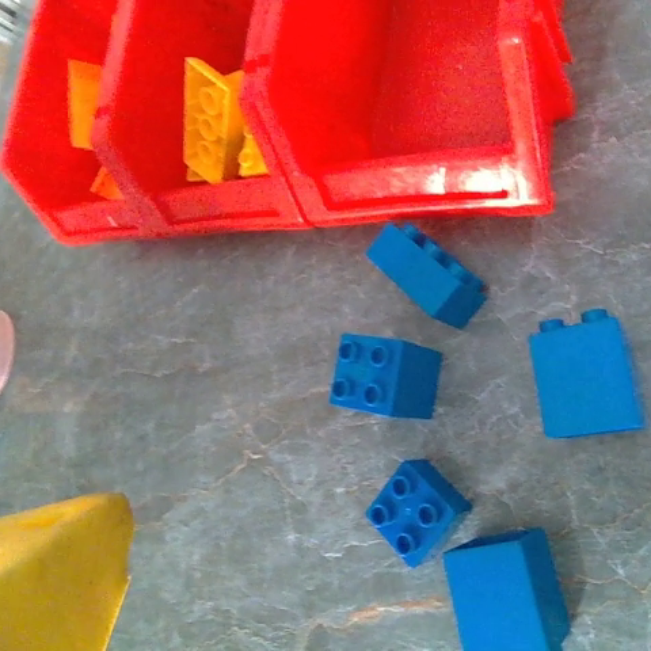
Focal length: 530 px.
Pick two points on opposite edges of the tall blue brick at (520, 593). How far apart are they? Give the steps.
Actual span ~ 4.3 cm
Opposite edges: (453, 607), (561, 585)
Span in pixels = sqrt((561 - 453)**2 + (607 - 585)**2) = 110 px
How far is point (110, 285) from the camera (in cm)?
40.0
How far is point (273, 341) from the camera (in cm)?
30.5
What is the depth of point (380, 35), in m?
0.294
